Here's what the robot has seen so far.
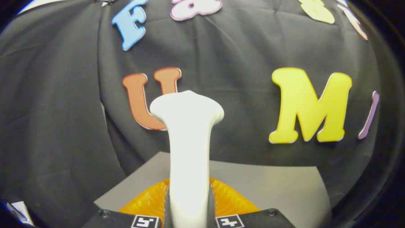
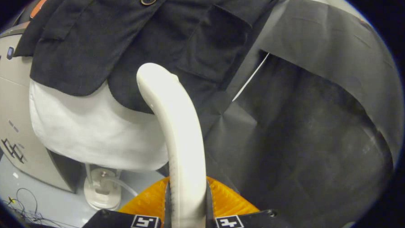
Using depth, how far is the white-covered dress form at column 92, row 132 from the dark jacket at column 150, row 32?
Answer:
0.221 m
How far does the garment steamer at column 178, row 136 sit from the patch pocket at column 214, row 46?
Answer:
0.191 m
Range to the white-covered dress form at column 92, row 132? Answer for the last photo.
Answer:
0.209 m
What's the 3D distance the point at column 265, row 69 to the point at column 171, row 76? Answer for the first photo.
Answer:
0.347 m
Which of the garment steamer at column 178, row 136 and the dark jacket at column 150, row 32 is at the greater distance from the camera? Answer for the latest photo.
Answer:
the dark jacket
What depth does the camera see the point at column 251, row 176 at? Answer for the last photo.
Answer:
0.682 m
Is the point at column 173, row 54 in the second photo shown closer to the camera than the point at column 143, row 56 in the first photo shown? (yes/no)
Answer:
yes
